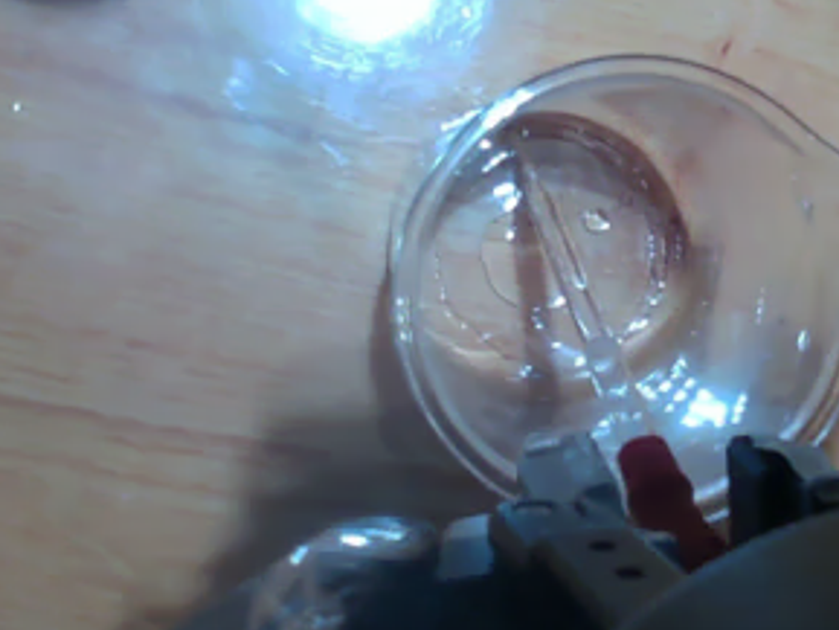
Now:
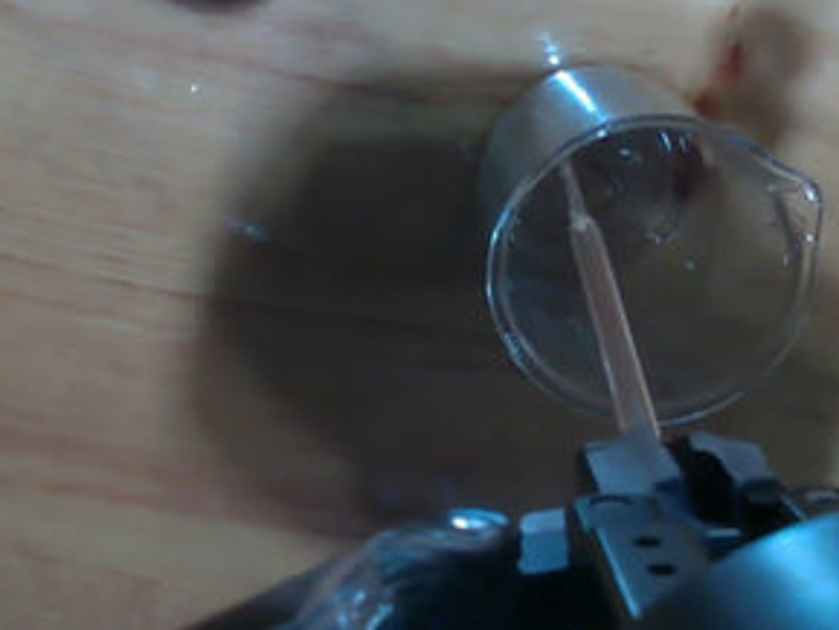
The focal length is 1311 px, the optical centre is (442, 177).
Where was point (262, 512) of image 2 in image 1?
out of view
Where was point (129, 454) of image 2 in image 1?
out of view
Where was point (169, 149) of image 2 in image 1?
out of view
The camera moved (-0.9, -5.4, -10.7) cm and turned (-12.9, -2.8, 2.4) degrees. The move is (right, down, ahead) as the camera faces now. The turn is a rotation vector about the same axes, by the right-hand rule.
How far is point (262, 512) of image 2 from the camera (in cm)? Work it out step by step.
Same point in image 1: out of view, so can't triangulate
Estimated depth ≈ 44.3 cm
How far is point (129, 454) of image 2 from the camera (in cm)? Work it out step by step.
Same point in image 1: out of view, so can't triangulate
Estimated depth ≈ 43.6 cm
